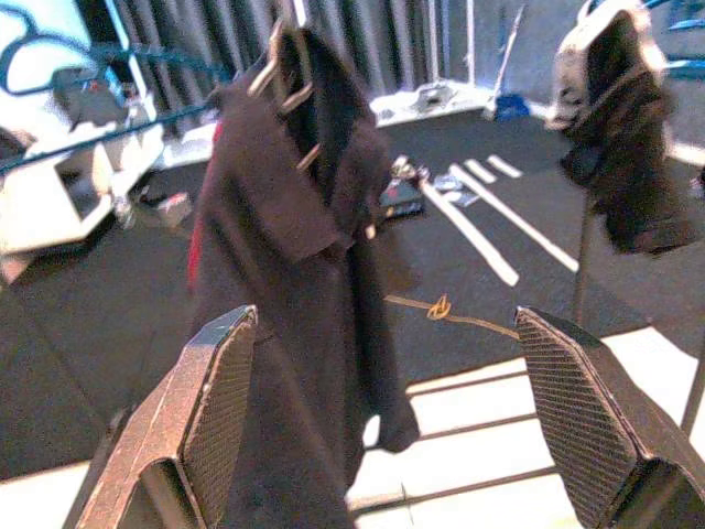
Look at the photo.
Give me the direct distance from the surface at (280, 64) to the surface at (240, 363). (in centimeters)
26.7 centimeters
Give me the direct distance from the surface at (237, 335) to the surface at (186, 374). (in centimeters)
1.5 centimeters
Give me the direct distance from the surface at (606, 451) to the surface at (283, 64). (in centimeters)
31.0 centimeters
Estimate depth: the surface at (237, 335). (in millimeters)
95 millimeters
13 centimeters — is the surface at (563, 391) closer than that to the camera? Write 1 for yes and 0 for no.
1
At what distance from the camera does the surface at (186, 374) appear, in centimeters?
8.2 centimeters
